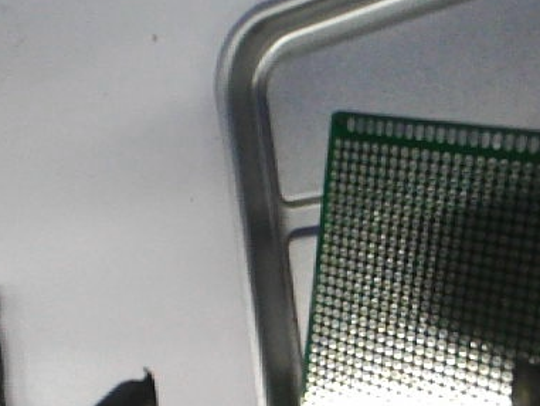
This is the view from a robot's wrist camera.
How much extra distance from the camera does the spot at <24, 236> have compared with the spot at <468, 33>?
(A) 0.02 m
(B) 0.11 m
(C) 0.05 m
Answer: (B)
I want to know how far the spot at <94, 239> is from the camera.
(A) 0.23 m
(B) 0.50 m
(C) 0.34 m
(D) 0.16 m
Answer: (A)
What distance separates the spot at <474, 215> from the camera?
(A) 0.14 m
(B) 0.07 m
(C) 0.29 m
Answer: (A)
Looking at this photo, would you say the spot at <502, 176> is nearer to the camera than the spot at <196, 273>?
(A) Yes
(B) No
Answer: (A)
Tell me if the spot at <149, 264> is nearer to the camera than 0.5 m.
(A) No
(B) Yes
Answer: (B)
